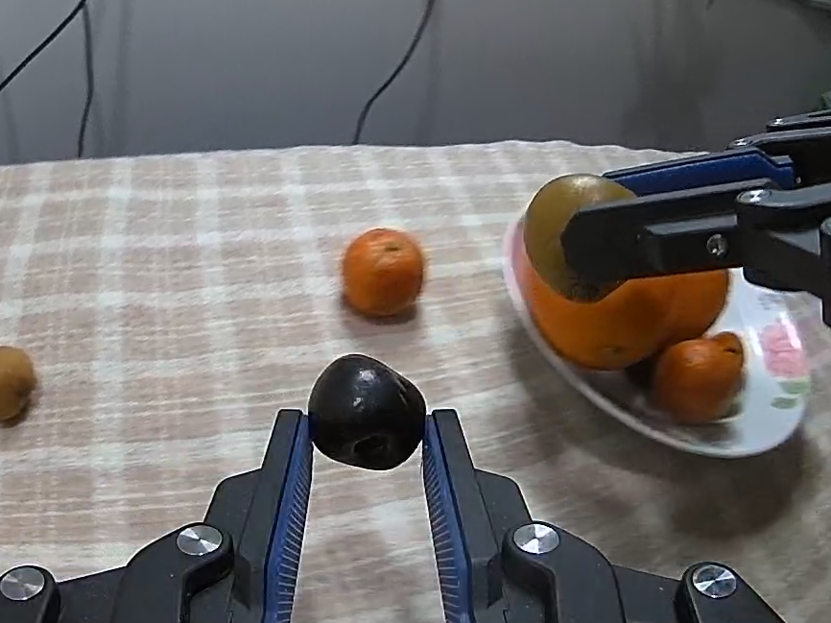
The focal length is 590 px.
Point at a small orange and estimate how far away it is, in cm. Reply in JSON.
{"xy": [381, 264], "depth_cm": 24.9}
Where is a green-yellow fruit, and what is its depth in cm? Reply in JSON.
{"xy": [552, 207], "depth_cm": 14.4}
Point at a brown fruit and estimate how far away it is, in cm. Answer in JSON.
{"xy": [3, 376], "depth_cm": 18.4}
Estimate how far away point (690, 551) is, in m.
0.19
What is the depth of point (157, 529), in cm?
17.5
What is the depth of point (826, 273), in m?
0.08
